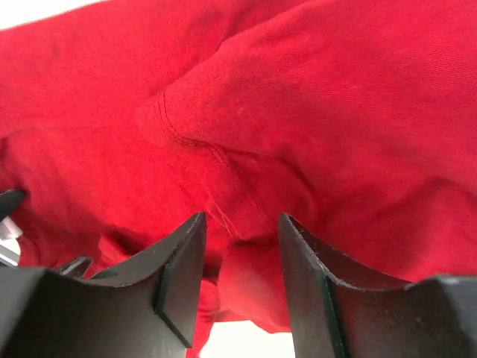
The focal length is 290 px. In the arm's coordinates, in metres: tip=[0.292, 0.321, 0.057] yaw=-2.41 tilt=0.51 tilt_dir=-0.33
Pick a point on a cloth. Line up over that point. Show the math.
Cloth: pixel (151, 113)
Spot straight below the gripper: (258, 187)
Offset right in the picture ≈ -0.060 m
Offset up in the picture ≈ 0.045 m
Picture right, in the arm's axes = (cos(yaw), sin(yaw)) = (cos(-2.41), sin(-2.41)) = (-0.744, -0.668)
Picture up, in the arm's axes = (-sin(yaw), cos(yaw)) = (0.668, -0.744)
Move = offset right × picture right + offset up × picture up = -0.060 × (-0.744, -0.668) + 0.045 × (0.668, -0.744) = (0.075, 0.007) m
Target = tip + move = (0.292, 0.321) + (0.075, 0.007) = (0.367, 0.328) m
Distance to move = √(0.075² + 0.007²) = 0.075 m
Lined up before the move (within 0.02 m)? 0.075 ≥ 0.02, so no
